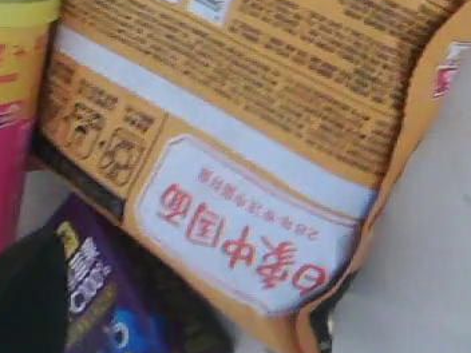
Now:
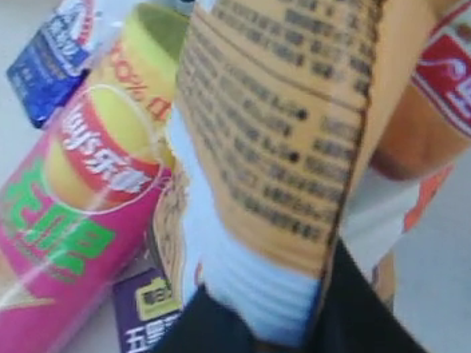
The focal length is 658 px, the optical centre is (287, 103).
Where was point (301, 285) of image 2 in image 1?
moved
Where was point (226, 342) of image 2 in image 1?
on the gripper
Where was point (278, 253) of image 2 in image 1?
moved
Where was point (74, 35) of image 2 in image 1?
out of view
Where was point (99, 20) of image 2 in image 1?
out of view
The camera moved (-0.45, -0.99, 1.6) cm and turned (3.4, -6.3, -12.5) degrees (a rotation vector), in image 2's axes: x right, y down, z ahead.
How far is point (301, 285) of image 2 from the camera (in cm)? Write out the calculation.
Same point in image 1: it moved, so can't triangulate
Depth ≈ 8.3 cm
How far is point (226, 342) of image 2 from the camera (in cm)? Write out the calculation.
Same point in image 1: it moves with the camera, so can't triangulate
Depth ≈ 7.9 cm
